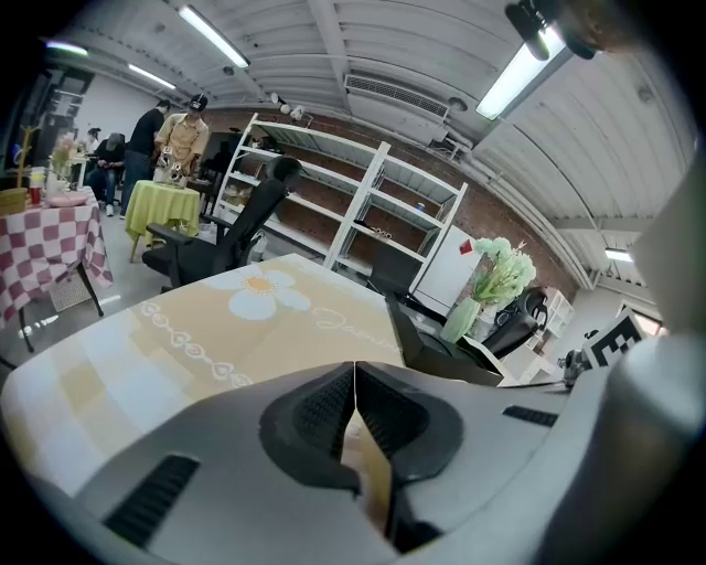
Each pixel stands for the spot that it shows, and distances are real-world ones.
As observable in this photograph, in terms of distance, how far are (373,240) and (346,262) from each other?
655 mm

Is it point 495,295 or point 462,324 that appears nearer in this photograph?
point 495,295

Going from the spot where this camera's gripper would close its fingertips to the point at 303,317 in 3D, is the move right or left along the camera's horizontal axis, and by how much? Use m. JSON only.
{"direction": "left", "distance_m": 0.080}

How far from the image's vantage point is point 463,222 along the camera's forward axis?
209.9 cm

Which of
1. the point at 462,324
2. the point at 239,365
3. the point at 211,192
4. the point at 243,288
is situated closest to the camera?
the point at 239,365

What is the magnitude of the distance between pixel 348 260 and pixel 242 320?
175.0cm

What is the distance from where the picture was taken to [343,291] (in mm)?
402

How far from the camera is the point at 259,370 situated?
5.04 inches

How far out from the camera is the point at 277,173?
0.69 m

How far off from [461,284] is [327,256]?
5.208 feet

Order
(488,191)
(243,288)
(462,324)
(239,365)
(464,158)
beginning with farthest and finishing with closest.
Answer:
1. (488,191)
2. (464,158)
3. (462,324)
4. (243,288)
5. (239,365)

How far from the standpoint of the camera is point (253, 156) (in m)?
1.96

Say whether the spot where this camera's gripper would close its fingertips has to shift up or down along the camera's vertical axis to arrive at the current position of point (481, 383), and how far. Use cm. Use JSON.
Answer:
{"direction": "down", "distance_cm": 13.1}

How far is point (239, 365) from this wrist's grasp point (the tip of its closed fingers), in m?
0.11

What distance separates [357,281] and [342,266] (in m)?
0.33

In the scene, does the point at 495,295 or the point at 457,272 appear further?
the point at 457,272

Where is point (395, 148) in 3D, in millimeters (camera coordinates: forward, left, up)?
(2006, -620, 1948)

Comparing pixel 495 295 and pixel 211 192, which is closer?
pixel 495 295

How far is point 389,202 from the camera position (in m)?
1.70

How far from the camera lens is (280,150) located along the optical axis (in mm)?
1801

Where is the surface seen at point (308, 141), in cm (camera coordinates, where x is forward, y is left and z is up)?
(186.6, 61.7, 194.5)

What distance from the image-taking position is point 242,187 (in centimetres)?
208.6

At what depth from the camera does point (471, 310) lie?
0.34m

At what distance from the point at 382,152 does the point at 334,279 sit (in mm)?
1780

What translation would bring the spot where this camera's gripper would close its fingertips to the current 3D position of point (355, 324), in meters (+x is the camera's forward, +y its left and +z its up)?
(0.176, 0.003, -0.022)

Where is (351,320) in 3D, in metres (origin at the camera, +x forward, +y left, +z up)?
(0.293, 0.003, -0.069)

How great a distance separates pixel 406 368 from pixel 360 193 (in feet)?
5.81
